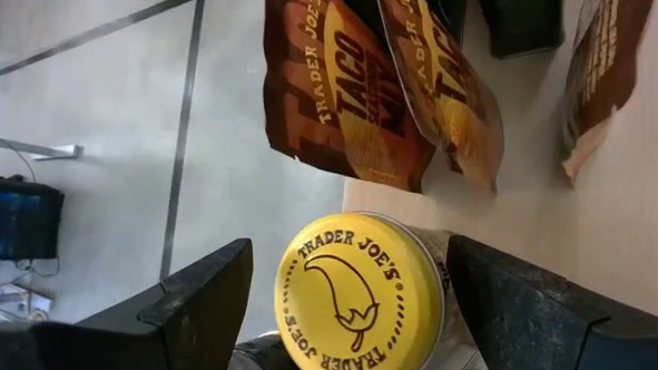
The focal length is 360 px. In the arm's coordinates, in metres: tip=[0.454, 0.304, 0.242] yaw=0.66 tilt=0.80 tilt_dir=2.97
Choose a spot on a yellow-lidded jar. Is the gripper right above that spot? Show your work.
Yellow-lidded jar: pixel (356, 298)
Where the gripper would land: (352, 252)
Offset right in the picture ≈ 0.009 m
Offset up in the picture ≈ -0.013 m
Picture right, in the arm's axes = (cos(yaw), sin(yaw)) = (cos(0.66), sin(0.66)) = (0.790, 0.613)
Picture up, in the arm's axes = (-sin(yaw), cos(yaw)) = (-0.613, 0.790)
Move = offset right · picture right + offset up · picture up = 0.009 · (0.790, 0.613) + (-0.013) · (-0.613, 0.790) = (0.015, -0.005) m
Target = tip + move = (0.454, 0.304) + (0.015, -0.005) = (0.469, 0.299) m
Distance to move = √(0.015² + (-0.005)²) = 0.016 m
Lined up (within 0.02 m)? 0.016 < 0.02, so yes
